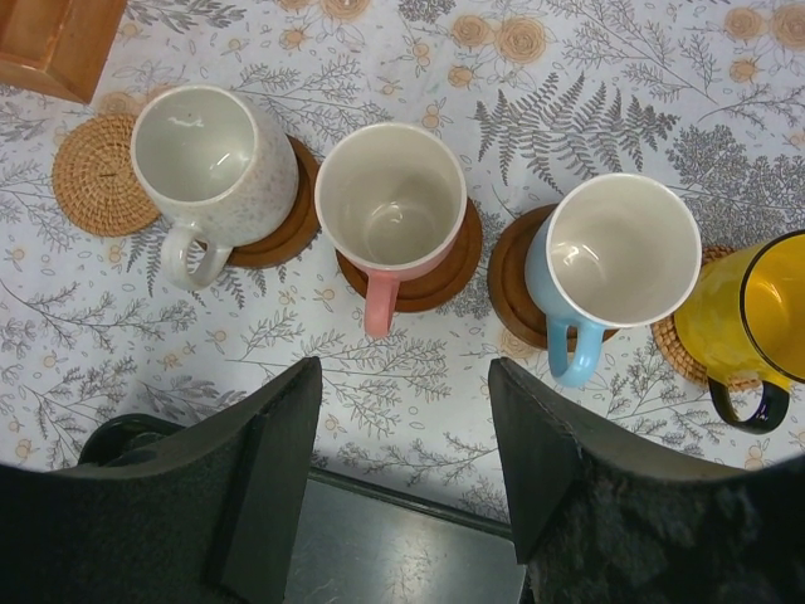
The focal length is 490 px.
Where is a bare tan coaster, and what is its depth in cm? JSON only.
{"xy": [102, 198], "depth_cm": 38.0}
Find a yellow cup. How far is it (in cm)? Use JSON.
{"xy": [738, 321], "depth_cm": 27.9}
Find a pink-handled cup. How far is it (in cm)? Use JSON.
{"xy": [390, 183], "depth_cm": 33.5}
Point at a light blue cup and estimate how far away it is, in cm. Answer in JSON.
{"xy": [613, 258], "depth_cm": 33.7}
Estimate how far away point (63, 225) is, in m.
0.39
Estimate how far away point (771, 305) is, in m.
0.35
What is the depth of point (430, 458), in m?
0.36
